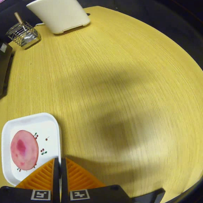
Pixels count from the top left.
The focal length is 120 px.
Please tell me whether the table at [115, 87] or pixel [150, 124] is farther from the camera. The table at [115, 87].
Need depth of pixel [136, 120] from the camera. 6.3 in.
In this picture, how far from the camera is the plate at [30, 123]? 6.7 in.
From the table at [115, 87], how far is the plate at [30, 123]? 6.3 in.
